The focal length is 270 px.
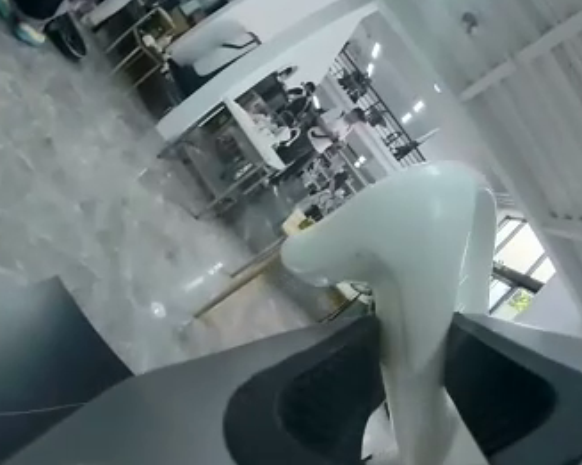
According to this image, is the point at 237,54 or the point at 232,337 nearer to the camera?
the point at 232,337

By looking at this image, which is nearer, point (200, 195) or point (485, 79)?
point (485, 79)

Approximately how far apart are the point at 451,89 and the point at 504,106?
58.6 centimetres

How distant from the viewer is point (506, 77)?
1535 mm

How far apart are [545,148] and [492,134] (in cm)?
61.1

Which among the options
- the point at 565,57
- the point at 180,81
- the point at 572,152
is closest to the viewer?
the point at 565,57

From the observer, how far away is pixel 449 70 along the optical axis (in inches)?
81.26

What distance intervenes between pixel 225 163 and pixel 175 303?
5.078 feet

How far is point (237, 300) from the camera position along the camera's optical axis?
211.1 cm

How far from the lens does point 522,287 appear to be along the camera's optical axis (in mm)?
4118

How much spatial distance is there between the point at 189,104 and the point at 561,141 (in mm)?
3504

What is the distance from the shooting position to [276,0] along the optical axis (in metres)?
2.667

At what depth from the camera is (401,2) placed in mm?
2014

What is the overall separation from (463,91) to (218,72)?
278.1 cm

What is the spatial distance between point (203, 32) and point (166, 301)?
9.291 feet

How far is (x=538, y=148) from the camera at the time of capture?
1.727 m

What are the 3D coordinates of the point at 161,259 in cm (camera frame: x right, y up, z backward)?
(-79.4, -17.4, -174.4)

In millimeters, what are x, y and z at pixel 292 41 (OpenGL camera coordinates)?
(-113, 1814, -2306)

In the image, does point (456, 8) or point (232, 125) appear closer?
point (456, 8)

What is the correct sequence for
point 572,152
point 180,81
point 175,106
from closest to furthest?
point 572,152, point 175,106, point 180,81

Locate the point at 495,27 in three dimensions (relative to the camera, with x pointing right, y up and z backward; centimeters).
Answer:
(146.2, 160.5, -127.4)

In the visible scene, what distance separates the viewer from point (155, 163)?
7.657 feet

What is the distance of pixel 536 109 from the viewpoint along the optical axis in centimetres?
144.1
